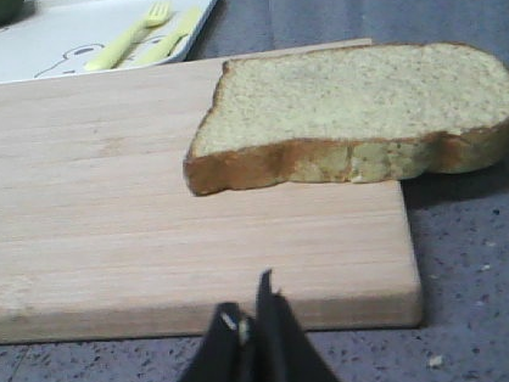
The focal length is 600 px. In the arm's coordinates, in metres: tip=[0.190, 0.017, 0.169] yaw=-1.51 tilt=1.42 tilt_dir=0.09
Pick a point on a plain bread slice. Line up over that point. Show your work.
Plain bread slice: at (356, 110)
Spot straight below the gripper: below the image
Offset right in the image ≈ 0.043 m
Offset up in the image ≈ 0.165 m
Image right, in the arm's axes = (cos(yaw), sin(yaw)) = (cos(-1.51), sin(-1.51)) = (0.061, -0.998)
Image up, in the arm's axes = (-sin(yaw), cos(yaw)) = (0.998, 0.061)
Move = offset right * image right + offset up * image up = 0.043 * (0.061, -0.998) + 0.165 * (0.998, 0.061) = (0.167, -0.033) m
Target = tip + move = (0.190, 0.017) + (0.167, -0.033) = (0.357, -0.016) m
Distance to move = sqrt(0.167^2 + (-0.033)^2) = 0.170 m
Lined up already (within 0.02 m)? 0.170 >= 0.02, so no
